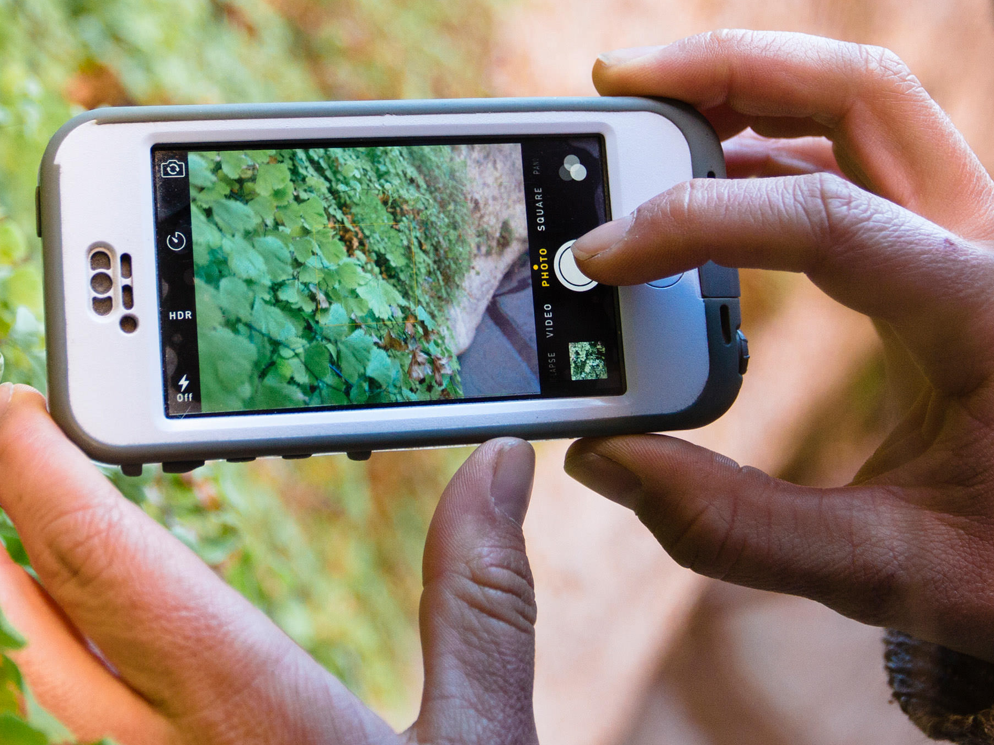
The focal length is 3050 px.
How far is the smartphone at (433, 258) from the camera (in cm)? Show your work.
Opposite edges: (44, 325), (738, 276)
Physical size across the line of sight: about 13.2 cm
Apparent size = sqrt((738 - 44)^2 + (325 - 276)^2) = 696 px
Distance = focal length * physical size / apparent size = 3050 * 13.2 / 696 = 57.8 cm
